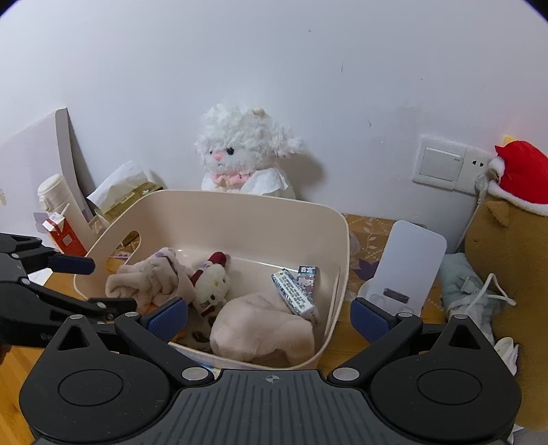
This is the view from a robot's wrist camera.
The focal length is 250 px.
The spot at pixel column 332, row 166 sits 0.424 m from the camera.
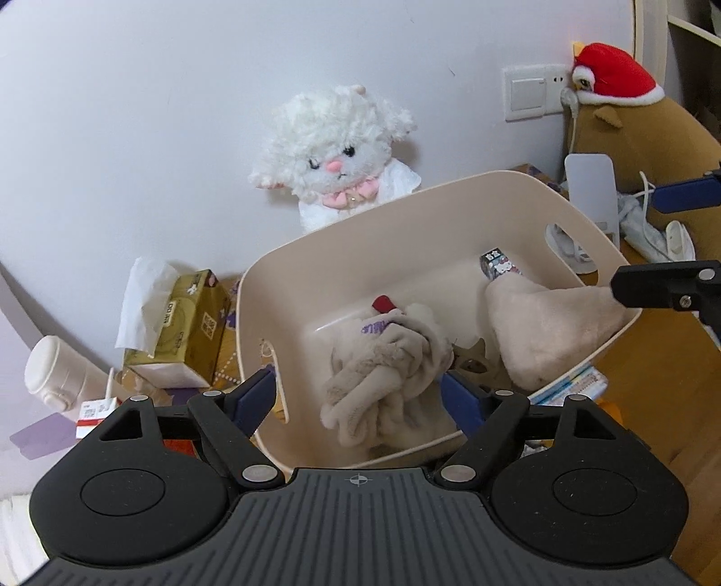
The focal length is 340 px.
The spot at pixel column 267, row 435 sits 0.195 m from the camera.
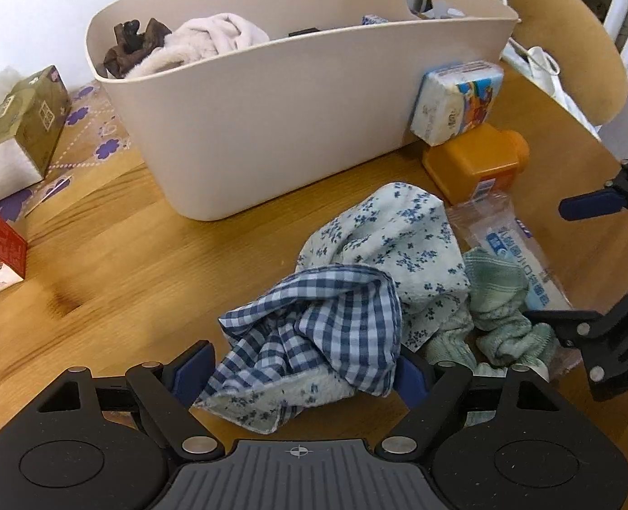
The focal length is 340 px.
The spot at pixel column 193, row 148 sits 0.145 m from the camera.
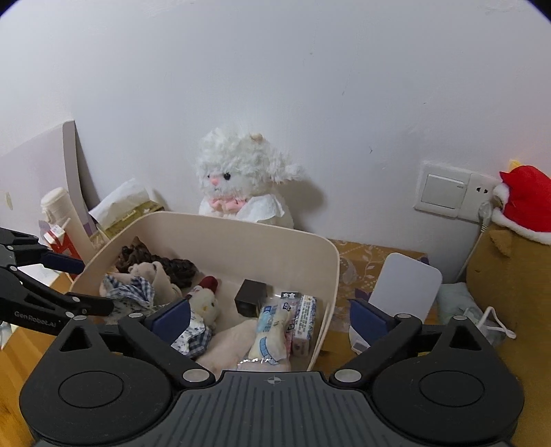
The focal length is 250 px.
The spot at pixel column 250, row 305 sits 0.332 m from the camera.
